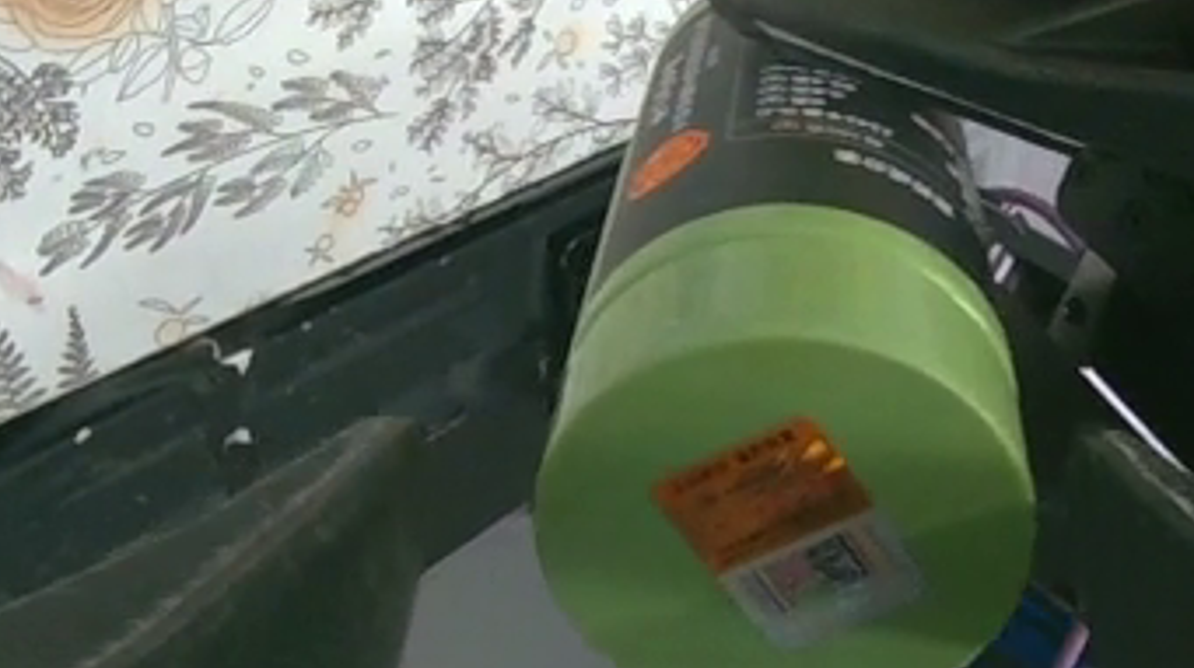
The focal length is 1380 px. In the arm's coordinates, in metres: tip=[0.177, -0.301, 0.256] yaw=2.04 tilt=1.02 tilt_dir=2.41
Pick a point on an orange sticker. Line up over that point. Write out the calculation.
Orange sticker: pixel (779, 487)
Spot straight below the gripper: (744, 454)
Offset right in the image ≈ -0.012 m (measured parallel to the ground, though from here the point appears right of the landing spot)
Offset up in the image ≈ 0.009 m (measured parallel to the ground, though from here the point appears below the landing spot)
Image right, in the arm's axes = (cos(yaw), sin(yaw)) = (cos(2.04), sin(2.04)) = (-0.452, 0.892)
Image up, in the arm's axes = (-sin(yaw), cos(yaw)) = (-0.892, -0.452)
Move = offset right × image right + offset up × image up = -0.012 × (-0.452, 0.892) + 0.009 × (-0.892, -0.452) = (-0.003, -0.015) m
Goal = tip + move = (0.177, -0.301) + (-0.003, -0.015) = (0.174, -0.316) m
Length of the move = √((-0.003)² + (-0.015)²) = 0.015 m
Lined up already (within 0.02 m)? 0.015 < 0.02, so yes
